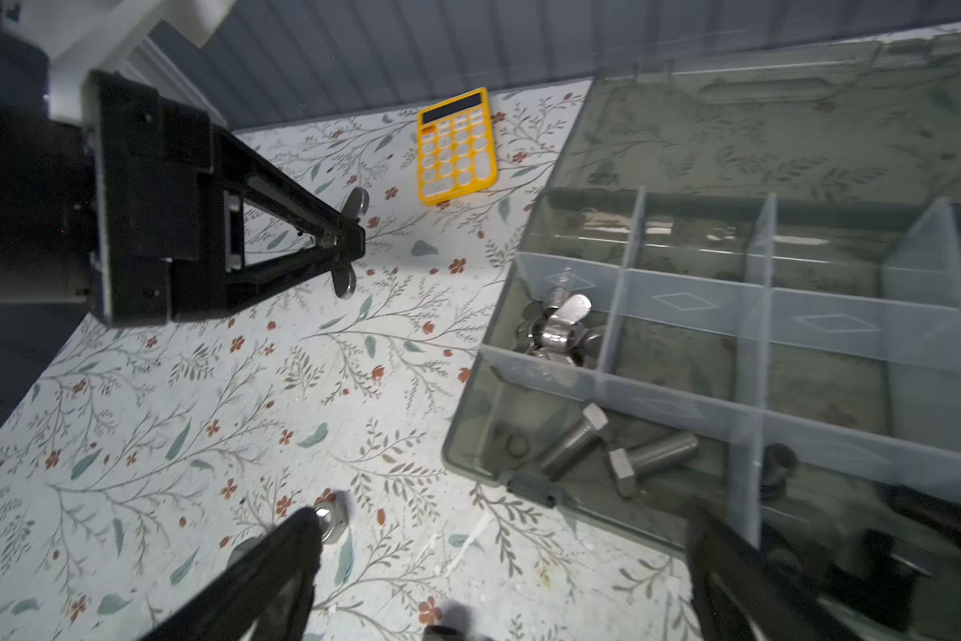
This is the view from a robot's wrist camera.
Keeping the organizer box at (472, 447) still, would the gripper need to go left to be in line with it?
Yes.
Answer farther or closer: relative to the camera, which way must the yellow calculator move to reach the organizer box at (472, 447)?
Closer.
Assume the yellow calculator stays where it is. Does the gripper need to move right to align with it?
No.
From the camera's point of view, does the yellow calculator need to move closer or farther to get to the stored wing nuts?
Closer.
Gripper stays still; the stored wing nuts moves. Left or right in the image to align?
Left.
